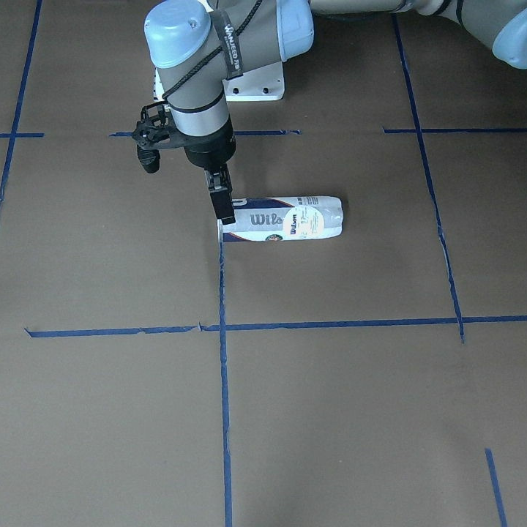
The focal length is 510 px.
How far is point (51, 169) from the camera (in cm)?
93.7
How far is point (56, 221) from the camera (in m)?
0.896
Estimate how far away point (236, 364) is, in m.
0.812
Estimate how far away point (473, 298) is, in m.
0.878
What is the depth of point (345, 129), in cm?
101.2
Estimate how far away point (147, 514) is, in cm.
72.0
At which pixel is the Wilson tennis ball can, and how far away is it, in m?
(278, 218), 0.857 m
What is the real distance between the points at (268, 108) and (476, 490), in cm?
76.8
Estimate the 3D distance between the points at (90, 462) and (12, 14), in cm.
95.2
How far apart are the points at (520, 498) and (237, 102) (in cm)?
84.8
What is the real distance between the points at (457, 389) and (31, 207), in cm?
79.5
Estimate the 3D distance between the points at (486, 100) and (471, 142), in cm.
12.3
